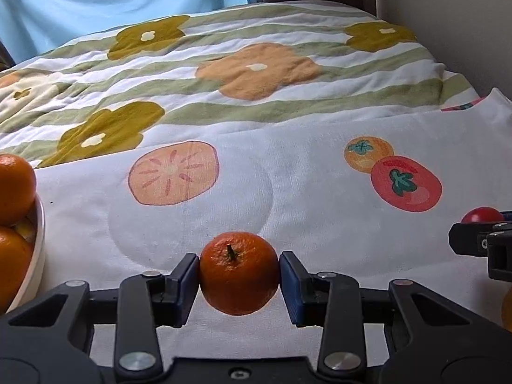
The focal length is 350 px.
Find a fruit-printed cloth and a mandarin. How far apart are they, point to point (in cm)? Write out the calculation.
Fruit-printed cloth: pixel (339, 232), depth ≈ 23.1 cm
Mandarin: pixel (238, 272), depth ≈ 13.3 cm
Gap across the image ≈ 6.8 cm
Depth gap = 23.1 − 13.3 = 9.8 cm
Straight-line distance = √(gap across the image² + depth gap²) = √(6.8² + 9.8²) = 11.9 cm
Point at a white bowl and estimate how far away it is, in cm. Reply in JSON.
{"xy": [34, 264], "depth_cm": 19.3}
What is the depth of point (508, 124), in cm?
27.2
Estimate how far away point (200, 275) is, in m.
0.138
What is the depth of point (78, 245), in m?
0.244
